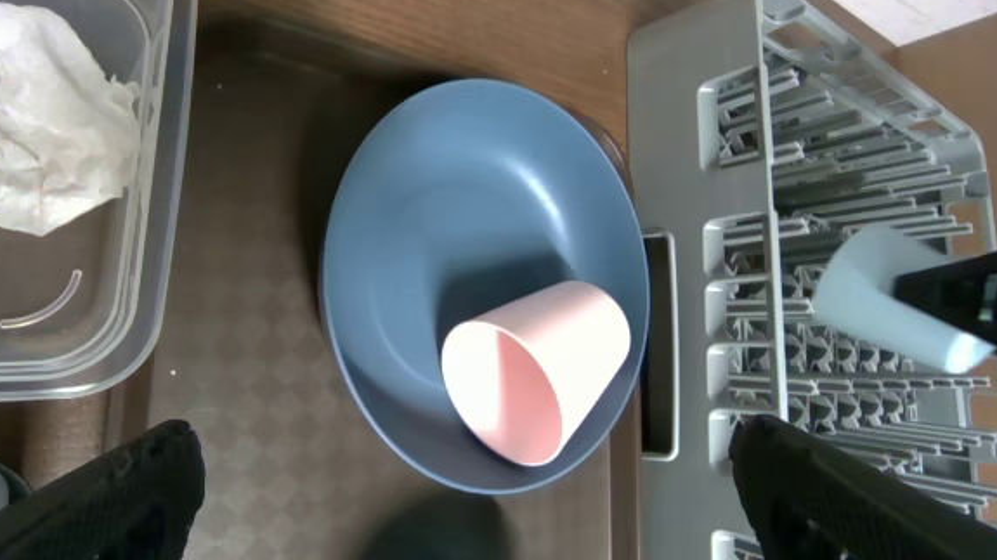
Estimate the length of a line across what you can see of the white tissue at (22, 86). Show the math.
Actual size ≈ 6.6 cm
Opposite edges: (22, 7), (22, 229)
Apparent size = 229 − 7 = 222 px
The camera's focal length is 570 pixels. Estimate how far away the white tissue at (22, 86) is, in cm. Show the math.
Distance from the camera = focal length × actual size ÷ apparent size = 570 × 6.6 ÷ 222 = 16.9 cm
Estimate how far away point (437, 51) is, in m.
0.331
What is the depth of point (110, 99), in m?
0.170
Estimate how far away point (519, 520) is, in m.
0.321
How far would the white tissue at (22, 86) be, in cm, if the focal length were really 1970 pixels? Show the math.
Distance from the camera = focal length × actual size ÷ apparent size = 1970 × 6.6 ÷ 222 = 58.6 cm
